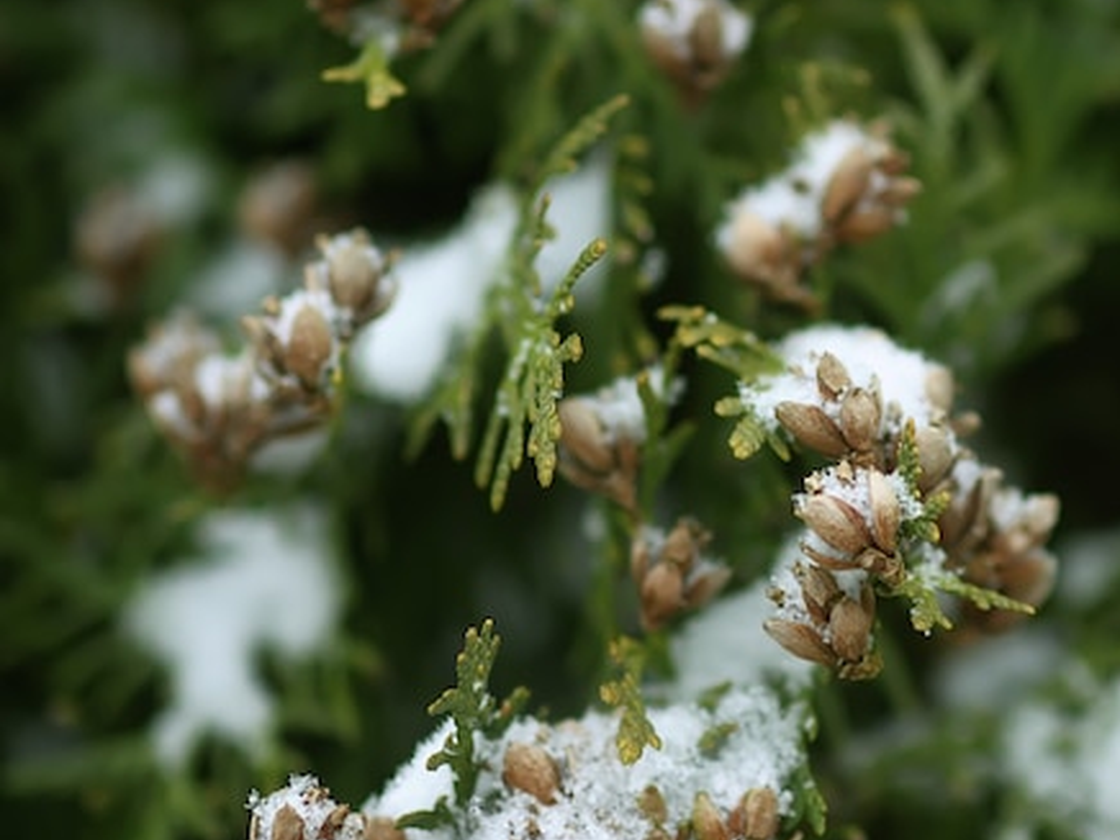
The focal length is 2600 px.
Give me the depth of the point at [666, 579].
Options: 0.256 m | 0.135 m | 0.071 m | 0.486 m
0.256 m
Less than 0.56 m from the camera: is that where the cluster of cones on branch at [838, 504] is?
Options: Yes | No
Yes
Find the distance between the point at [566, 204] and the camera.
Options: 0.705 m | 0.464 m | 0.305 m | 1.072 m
0.305 m
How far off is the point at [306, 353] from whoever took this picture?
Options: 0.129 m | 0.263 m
0.263 m
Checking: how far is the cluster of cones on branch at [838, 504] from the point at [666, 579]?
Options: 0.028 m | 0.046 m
0.028 m
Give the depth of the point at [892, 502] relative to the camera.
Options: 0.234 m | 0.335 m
0.234 m
